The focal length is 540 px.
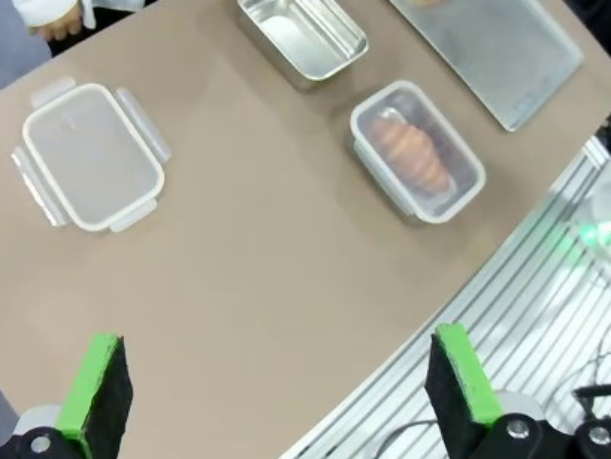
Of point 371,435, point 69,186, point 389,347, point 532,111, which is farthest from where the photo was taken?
point 532,111

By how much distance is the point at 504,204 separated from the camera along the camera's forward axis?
80.0cm

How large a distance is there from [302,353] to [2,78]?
1448mm

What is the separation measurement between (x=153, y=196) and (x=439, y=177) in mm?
400

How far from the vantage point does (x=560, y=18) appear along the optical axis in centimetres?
96.4

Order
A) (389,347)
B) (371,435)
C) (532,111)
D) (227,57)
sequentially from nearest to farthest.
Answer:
(389,347), (227,57), (371,435), (532,111)

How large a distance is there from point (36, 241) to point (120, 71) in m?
0.259

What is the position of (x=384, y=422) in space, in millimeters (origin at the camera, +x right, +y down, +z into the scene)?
(124, 300, 802)

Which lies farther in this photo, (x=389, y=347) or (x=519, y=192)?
(x=519, y=192)

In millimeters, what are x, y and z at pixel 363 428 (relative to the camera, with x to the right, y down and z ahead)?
(91, 304, 790)

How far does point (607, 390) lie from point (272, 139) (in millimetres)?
675

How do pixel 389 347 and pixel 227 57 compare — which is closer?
pixel 389 347

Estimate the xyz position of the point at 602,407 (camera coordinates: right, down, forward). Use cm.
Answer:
(58.6, 35.6, 92.0)

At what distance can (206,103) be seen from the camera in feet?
2.337

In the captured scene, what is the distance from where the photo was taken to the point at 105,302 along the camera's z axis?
612mm

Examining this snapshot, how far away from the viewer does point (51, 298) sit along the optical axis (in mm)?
596

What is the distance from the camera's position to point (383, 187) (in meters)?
0.729

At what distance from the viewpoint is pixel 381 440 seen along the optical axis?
0.792 metres

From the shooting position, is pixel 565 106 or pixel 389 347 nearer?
pixel 389 347

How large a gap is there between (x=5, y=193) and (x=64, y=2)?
269mm

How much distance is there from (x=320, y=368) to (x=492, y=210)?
0.356 metres

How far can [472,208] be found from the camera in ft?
2.563

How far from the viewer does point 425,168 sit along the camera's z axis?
0.762 metres
